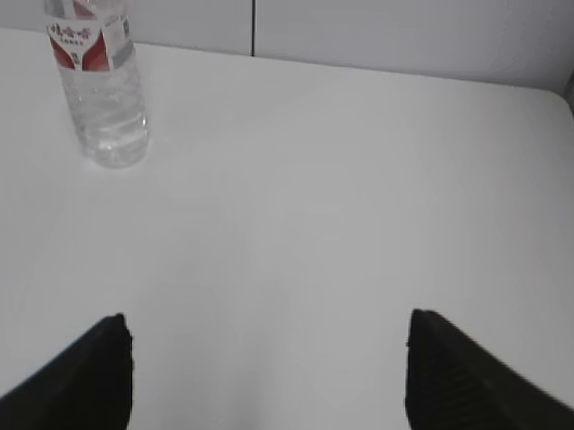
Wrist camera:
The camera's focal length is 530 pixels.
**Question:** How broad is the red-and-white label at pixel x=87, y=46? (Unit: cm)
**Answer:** Around 4.2 cm

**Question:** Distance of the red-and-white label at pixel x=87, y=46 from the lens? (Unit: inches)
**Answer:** Around 17.2 in

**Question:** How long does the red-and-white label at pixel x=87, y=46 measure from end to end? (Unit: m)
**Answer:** Around 0.063 m

